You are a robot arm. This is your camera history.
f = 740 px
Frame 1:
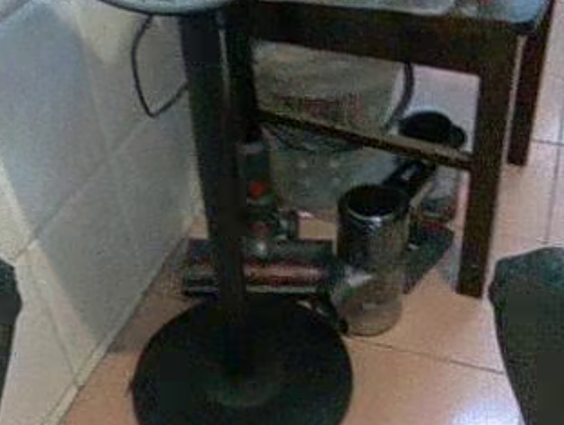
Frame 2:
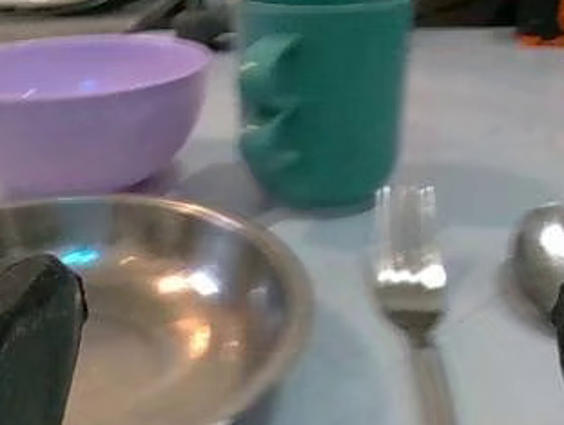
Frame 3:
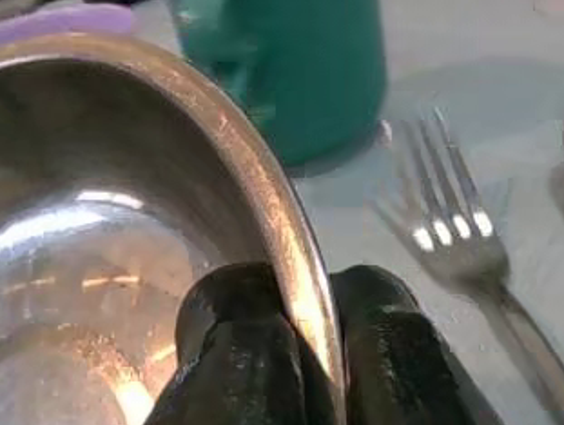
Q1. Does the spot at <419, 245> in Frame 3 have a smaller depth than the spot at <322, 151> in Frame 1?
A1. yes

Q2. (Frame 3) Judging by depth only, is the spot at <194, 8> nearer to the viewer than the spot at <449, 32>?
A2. yes

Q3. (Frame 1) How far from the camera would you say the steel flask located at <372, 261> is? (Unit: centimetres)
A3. about 93.5 cm

